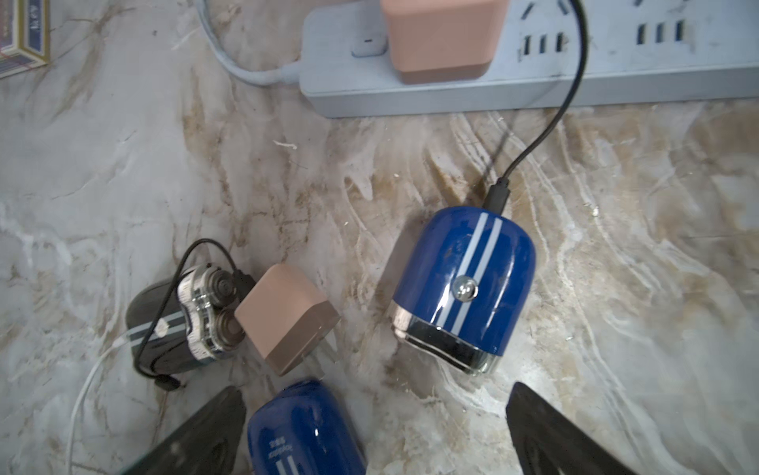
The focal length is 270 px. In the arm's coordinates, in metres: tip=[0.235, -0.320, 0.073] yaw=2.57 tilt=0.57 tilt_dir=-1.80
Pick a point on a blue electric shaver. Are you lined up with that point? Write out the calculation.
Blue electric shaver: pixel (462, 291)
Where the gripper would land: (397, 347)
Error right in the image ≈ 0.033 m
Error up in the image ≈ 0.033 m
Image right, in the arm's axes = (cos(yaw), sin(yaw)) = (cos(2.57), sin(2.57)) = (-0.841, 0.541)
Image up, in the arm's axes = (-sin(yaw), cos(yaw)) = (-0.541, -0.841)
Move = error right × image right + error up × image up = 0.033 × (-0.841, 0.541) + 0.033 × (-0.541, -0.841) = (-0.046, -0.010) m
Target = tip + move = (0.235, -0.320) + (-0.046, -0.010) = (0.189, -0.330) m
Length of the move = √((-0.046)² + (-0.010)²) = 0.047 m
Lined up (within 0.02 m)? 0.047 ≥ 0.02, so no
